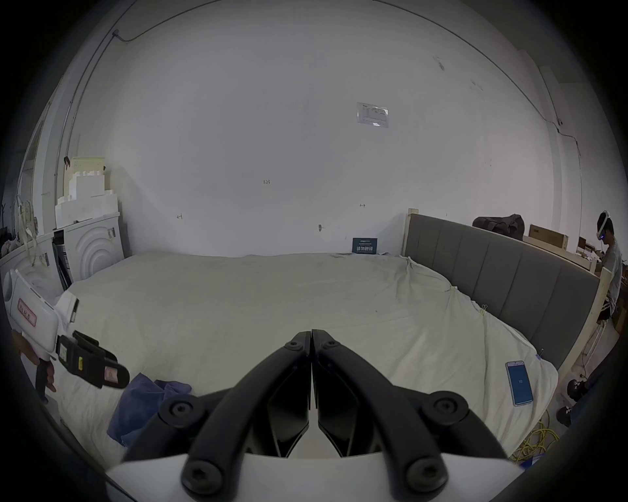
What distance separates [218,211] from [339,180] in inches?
31.58

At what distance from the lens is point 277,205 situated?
3.675ft

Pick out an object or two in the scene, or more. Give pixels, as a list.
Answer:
- blue-screened phone (519, 382)
- grey padded headboard (493, 272)

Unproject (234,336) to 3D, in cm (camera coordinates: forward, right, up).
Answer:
(44.9, -21.9, -23.4)

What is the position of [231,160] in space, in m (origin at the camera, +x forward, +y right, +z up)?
(1.011, -0.523, 0.574)

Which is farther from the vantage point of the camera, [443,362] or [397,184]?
[397,184]

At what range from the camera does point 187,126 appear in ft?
2.935

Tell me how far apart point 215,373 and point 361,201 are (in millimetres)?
1156

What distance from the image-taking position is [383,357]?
39.9 cm

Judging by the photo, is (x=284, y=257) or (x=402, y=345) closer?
(x=402, y=345)

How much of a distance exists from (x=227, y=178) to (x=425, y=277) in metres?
1.254

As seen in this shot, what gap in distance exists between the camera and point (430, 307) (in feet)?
1.879

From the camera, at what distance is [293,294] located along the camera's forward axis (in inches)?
27.00

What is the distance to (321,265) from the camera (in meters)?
0.982

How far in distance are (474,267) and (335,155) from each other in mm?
975

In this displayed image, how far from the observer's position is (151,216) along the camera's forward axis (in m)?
1.042

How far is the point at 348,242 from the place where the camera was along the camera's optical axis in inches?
48.22
